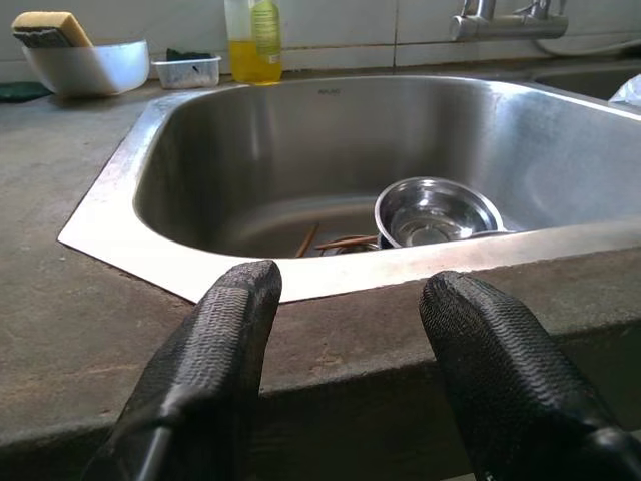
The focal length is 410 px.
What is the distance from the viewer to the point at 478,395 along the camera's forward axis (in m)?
0.073

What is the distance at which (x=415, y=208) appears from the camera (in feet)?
1.809

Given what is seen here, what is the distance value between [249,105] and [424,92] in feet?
0.802

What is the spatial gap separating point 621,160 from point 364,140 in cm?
32.1

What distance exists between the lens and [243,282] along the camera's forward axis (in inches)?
3.49

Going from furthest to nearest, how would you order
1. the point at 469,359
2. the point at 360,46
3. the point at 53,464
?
the point at 360,46
the point at 53,464
the point at 469,359

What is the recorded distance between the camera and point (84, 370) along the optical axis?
0.391 ft

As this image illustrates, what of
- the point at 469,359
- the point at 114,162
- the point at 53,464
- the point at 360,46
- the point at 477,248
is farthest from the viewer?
the point at 360,46

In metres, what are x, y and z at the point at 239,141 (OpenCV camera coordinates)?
(-0.110, -0.127, 0.538)

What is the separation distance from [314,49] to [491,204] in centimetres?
33.4

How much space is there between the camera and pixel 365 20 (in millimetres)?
590

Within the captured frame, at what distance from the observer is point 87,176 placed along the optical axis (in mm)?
265

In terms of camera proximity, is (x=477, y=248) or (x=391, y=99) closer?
(x=477, y=248)

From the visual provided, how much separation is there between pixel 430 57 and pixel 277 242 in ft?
1.233

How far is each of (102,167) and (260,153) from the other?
0.304 metres

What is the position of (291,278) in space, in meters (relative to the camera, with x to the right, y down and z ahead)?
(-0.012, 0.015, 0.155)

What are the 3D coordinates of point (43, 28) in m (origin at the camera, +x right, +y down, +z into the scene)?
(-0.287, -0.215, 0.416)

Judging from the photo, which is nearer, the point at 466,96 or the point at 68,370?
the point at 68,370

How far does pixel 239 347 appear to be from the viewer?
0.066 metres

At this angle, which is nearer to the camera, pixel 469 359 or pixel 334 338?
pixel 469 359

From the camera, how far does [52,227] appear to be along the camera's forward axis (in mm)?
201

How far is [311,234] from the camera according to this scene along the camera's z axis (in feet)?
1.902

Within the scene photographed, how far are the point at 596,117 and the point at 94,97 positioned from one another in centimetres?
55.5
